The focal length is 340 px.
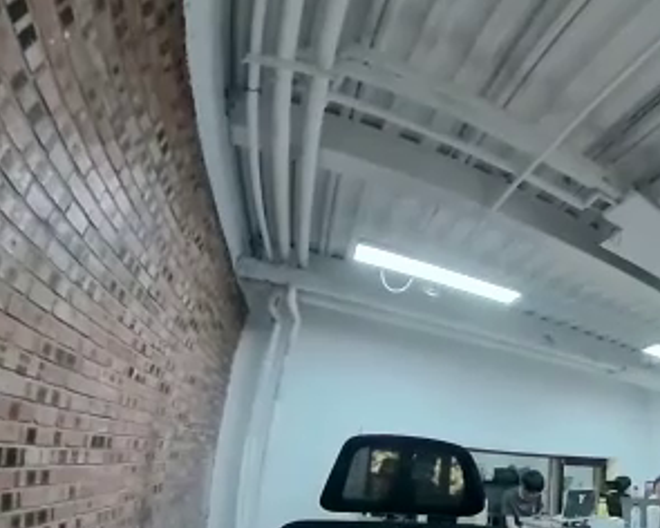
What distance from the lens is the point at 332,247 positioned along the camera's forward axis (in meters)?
3.384

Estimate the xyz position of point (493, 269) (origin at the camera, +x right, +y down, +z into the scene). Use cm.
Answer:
(142.9, -0.9, 286.4)

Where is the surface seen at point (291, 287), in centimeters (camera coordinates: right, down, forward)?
(-30.0, 18.0, 287.9)

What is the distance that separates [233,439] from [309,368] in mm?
929

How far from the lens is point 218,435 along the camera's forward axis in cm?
289.7

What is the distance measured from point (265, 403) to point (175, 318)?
131.2 centimetres

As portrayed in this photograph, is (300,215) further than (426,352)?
No

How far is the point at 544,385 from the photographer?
10.443ft

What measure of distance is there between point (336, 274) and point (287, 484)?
6.102ft

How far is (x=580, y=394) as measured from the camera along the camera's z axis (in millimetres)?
3142

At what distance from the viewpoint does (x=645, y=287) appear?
186.5 centimetres

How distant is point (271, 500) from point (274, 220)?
2.234 meters

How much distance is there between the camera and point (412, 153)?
206.2 cm

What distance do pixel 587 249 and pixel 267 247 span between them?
230.2cm

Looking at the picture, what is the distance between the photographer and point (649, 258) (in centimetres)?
163.2

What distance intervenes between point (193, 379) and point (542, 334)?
3142mm

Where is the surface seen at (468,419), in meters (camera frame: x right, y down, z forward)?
(1.328, 1.559, 2.988)

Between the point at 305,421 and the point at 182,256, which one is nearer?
the point at 182,256

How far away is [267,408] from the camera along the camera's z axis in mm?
2865

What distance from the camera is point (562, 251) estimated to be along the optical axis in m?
1.974

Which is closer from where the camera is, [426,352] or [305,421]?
[305,421]

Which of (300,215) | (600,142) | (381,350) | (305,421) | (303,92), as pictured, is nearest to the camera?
(600,142)

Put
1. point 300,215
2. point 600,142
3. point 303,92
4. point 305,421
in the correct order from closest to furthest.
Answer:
1. point 600,142
2. point 303,92
3. point 300,215
4. point 305,421
